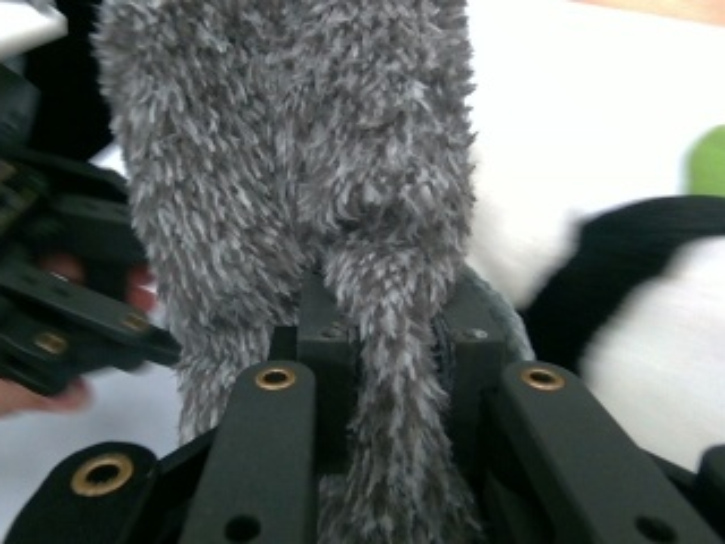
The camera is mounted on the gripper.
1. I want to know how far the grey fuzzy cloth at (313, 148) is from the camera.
That's 9.4 cm.
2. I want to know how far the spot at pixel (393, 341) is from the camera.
That's 8.1 cm.
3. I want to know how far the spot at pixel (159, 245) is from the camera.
That's 10.2 cm.
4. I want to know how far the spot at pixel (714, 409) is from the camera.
That's 19.1 cm.
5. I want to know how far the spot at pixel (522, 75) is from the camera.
That's 32.4 cm.
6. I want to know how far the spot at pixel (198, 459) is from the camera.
That's 6.5 cm.
